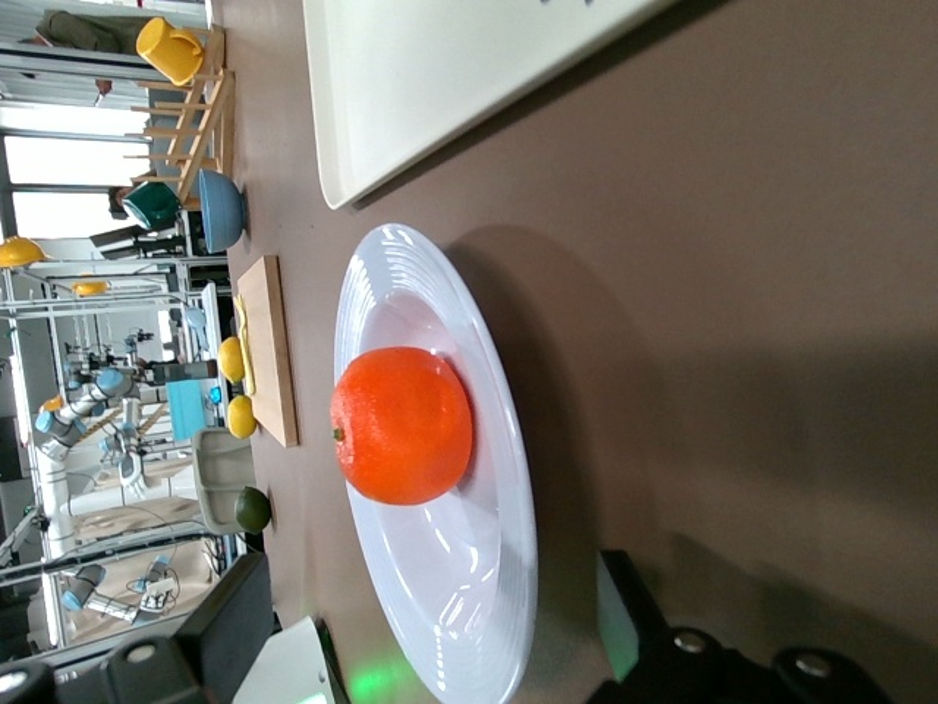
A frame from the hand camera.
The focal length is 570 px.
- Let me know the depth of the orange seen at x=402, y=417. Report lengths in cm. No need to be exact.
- 23 centimeters
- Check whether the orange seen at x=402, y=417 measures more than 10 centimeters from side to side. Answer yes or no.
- no
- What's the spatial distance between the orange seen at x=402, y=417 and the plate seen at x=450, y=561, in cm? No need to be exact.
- 9 centimeters
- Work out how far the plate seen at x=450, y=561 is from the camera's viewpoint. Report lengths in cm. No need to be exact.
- 28 centimeters
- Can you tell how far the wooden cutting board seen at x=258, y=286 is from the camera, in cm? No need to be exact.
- 75 centimeters
